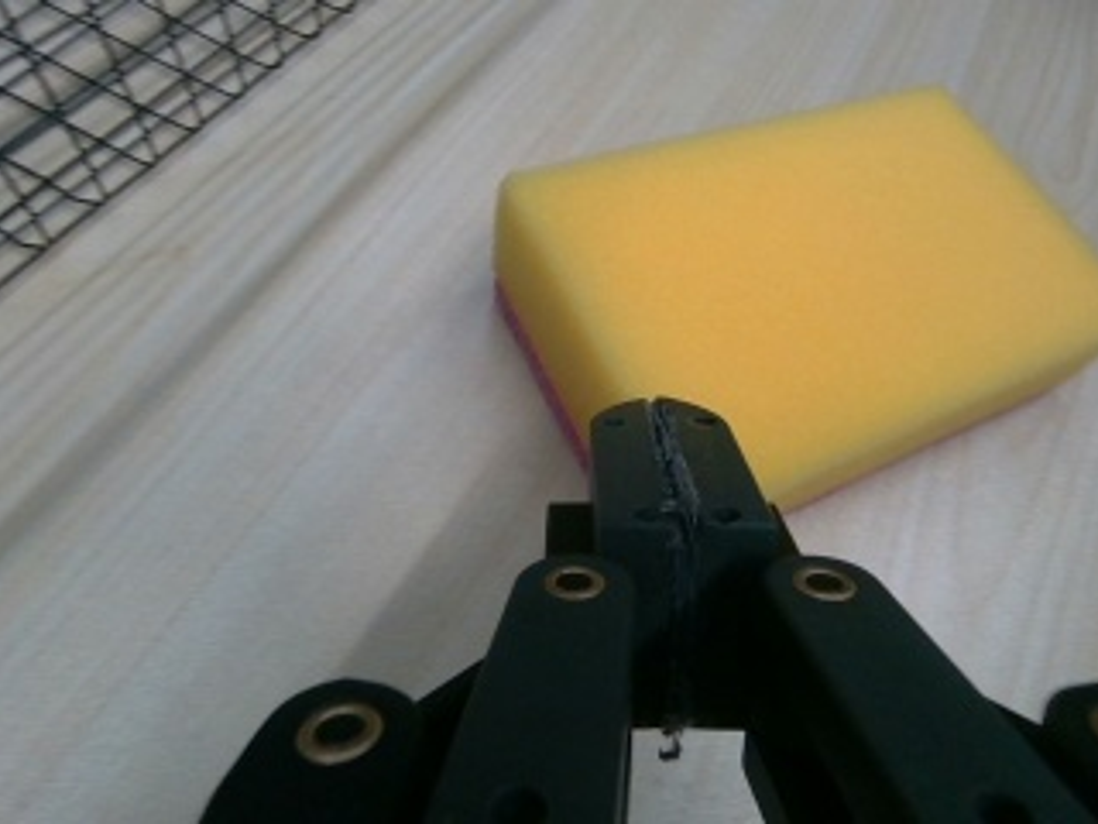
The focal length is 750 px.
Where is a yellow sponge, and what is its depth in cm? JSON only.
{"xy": [814, 272], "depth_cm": 13.8}
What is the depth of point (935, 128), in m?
0.16
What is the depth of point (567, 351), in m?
0.13
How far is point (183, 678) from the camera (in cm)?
11.4
